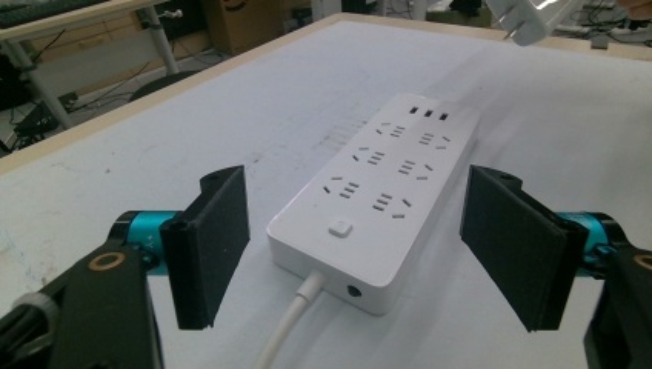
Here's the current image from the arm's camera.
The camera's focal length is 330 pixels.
how far apart point (214, 300) and point (217, 34)
Give it in cm. Answer: roughly 319.1cm
Ranking point (386, 19) and point (108, 168) by distance from the camera, which comes out farther? Answer: point (386, 19)
How far is point (217, 34) from where the picture was taken (cm)? Answer: roughly 284.8cm
If you measured straight from point (386, 19) to point (146, 203) with a ruler, what would you get (cm)? Answer: roughly 61.2cm
